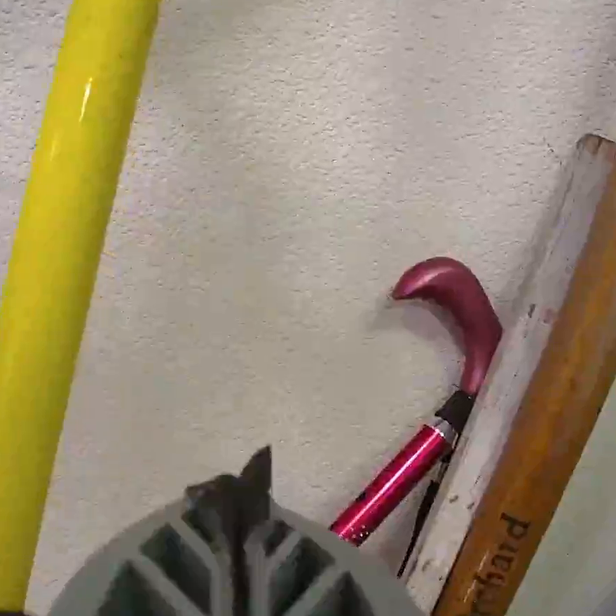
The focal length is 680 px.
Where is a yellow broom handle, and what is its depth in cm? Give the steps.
Pixel: (90, 104)
Opposite edges: (33, 161), (116, 181)
Apparent size = √((116 − 33)² + (181 − 161)²) = 85 px
Actual size ≈ 2.1 cm
Distance from the camera = focal length × actual size ÷ apparent size = 680 × 2.1 ÷ 85 = 16.8 cm
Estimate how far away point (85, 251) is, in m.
0.172
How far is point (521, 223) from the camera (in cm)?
36.3
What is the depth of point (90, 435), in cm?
41.7
